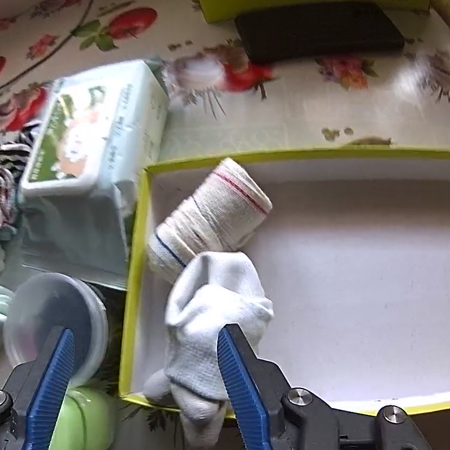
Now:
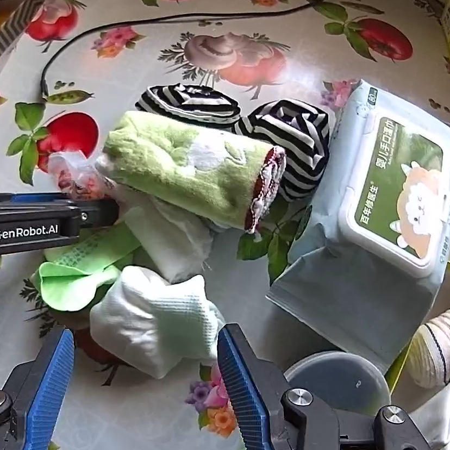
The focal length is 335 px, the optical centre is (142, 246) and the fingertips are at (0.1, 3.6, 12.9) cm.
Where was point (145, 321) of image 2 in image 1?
out of view
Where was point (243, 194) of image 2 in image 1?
out of view
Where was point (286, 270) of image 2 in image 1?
[23, 240]
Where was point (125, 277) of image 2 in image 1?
out of view
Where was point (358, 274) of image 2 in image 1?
[54, 216]
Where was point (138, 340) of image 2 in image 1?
out of view
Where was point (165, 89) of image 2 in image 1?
out of view
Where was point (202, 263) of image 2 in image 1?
out of view
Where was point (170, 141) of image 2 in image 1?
out of view
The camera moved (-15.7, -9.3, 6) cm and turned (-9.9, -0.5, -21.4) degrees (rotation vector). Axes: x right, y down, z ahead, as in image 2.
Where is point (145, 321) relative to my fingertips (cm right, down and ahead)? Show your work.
In image 1: out of view, so can't triangulate
Depth ≈ 18.8 cm
Right of the camera = (x - centre x) × depth / focal length = (145 - 142) × 18.8 / 335 = 0.2 cm
Down from the camera = (y - centre y) × depth / focal length = (321 - 246) × 18.8 / 335 = 4.2 cm
Offset = (right, down, depth) - fingertips = (0.2, 4.2, 18.8) - (0.1, 3.6, 12.9) = (0.1, 0.6, 5.9) cm
Would closing now pinch that exact spot? no
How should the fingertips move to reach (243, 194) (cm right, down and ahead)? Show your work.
In image 1: out of view, so can't triangulate
Depth ≈ 17.4 cm
Right of the camera ≈ 5.4 cm
Down from the camera ≈ -2.8 cm
Offset = (right, down, depth) - fingertips = (5.4, -2.8, 17.4) - (0.1, 3.6, 12.9) = (5.3, -6.4, 4.5) cm
Would closing now pinch that exact spot? no
